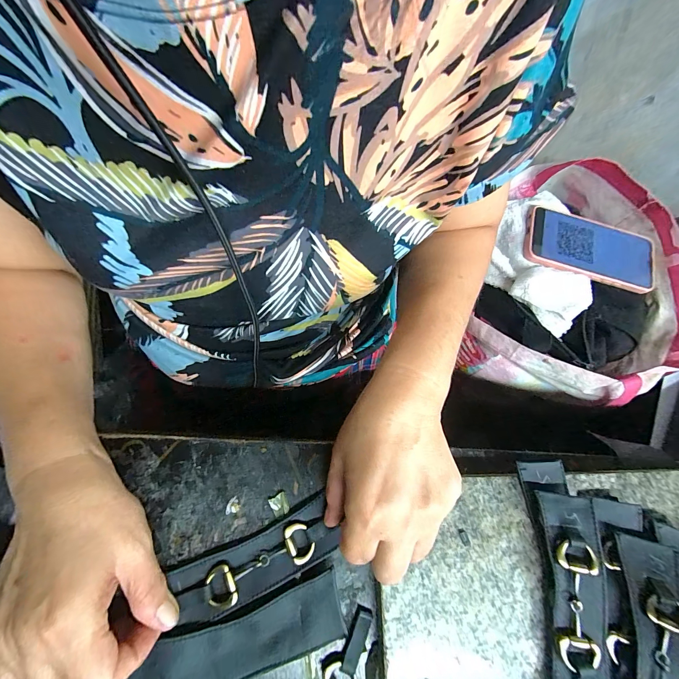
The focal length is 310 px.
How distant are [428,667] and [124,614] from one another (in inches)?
7.65

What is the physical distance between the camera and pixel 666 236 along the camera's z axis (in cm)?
41.0

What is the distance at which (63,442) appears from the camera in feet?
0.646

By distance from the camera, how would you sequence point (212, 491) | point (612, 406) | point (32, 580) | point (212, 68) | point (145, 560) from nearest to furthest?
point (212, 68)
point (32, 580)
point (145, 560)
point (212, 491)
point (612, 406)

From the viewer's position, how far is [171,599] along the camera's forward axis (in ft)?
0.660

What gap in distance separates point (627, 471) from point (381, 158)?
31.4 centimetres

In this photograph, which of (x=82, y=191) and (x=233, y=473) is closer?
(x=82, y=191)

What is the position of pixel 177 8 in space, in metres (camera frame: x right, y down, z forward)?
(-0.062, -0.126, 0.117)

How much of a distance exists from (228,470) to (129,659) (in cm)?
10.8

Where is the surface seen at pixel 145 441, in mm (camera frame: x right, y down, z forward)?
(-151, 79, 239)

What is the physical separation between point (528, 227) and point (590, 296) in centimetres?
11.1

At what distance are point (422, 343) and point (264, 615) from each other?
0.218 metres

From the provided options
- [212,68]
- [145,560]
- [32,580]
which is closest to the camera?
[212,68]

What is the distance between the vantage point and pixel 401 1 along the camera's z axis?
132 mm

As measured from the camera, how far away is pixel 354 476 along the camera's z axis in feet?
0.614

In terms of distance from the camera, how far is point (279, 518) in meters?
0.233

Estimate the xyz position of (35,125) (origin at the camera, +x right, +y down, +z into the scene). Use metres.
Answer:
(-0.145, -0.102, 0.147)

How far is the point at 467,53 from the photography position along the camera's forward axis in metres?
0.152

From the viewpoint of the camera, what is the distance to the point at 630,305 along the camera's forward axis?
381 mm

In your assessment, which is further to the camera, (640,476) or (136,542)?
(640,476)

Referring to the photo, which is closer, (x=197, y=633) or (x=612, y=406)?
(x=197, y=633)

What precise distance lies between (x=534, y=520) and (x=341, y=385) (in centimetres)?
24.1

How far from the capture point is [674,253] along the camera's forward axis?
406 millimetres
